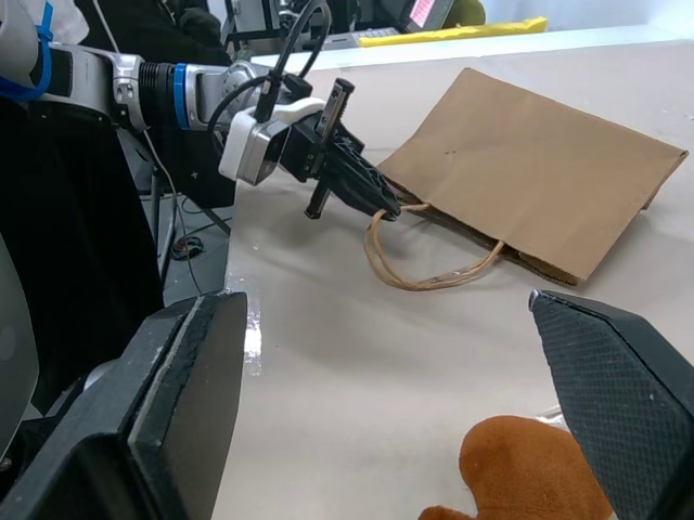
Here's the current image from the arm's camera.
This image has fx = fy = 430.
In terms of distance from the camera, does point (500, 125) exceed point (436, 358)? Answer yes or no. yes
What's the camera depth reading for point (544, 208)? 319 mm
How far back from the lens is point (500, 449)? 186 mm
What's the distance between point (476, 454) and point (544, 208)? 203 mm
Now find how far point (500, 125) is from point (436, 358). 227 mm
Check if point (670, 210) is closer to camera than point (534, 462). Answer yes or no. no
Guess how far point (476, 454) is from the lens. 188 mm
